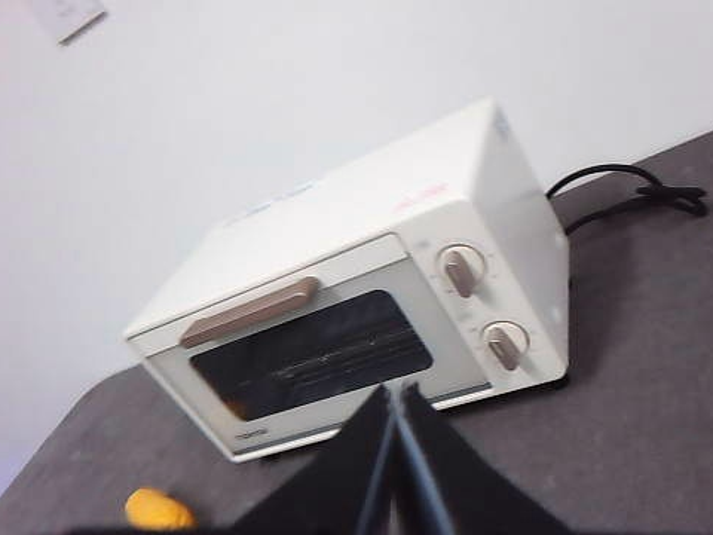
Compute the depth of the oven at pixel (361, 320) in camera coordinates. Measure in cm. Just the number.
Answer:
55.6
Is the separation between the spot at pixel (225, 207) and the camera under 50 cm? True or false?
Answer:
false
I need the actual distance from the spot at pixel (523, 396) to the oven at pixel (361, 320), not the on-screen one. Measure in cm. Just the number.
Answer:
16.1
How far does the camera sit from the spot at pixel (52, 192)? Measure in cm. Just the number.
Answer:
105.2
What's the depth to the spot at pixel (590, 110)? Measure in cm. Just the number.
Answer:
81.6
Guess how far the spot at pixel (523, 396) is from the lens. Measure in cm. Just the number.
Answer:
58.2
